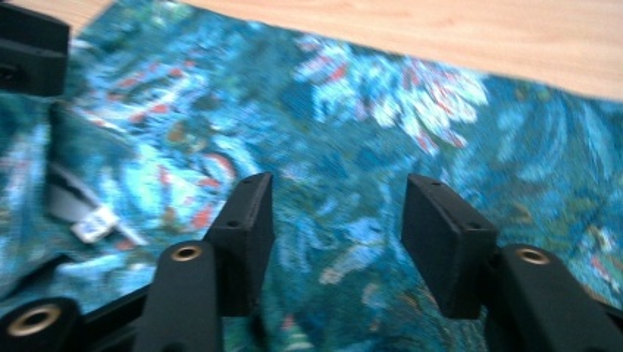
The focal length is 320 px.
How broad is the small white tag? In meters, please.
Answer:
0.017 metres
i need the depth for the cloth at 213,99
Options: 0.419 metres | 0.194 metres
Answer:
0.194 metres
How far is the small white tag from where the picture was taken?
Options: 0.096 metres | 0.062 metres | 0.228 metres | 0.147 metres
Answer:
0.147 metres
